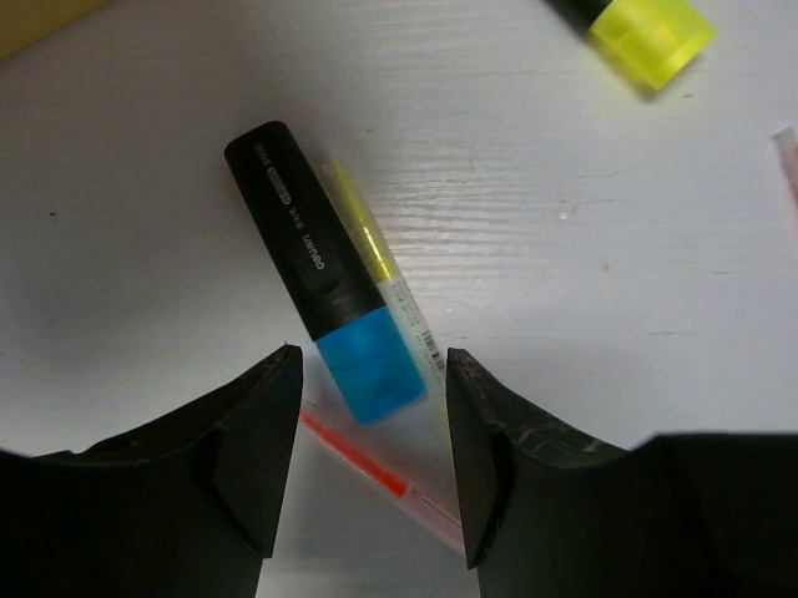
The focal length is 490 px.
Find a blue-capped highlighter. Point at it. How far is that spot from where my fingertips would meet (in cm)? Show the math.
Where the fingertips would meet: pixel (372, 358), depth ≈ 14.9 cm
Blue-capped highlighter: pixel (331, 287), depth ≈ 15.9 cm
Forward = object depth − fingertip depth = 15.9 − 14.9 = 1.0 cm
Right of the fingertips ≈ -1.4 cm
Down from the fingertips ≈ -2.2 cm
Total distance = √(forward² + right² + down²) = √(1.0² + (-1.4)² + (-2.2)²) = 2.8 cm
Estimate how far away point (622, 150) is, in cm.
17.4
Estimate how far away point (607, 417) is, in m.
0.173
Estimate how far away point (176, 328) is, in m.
0.175
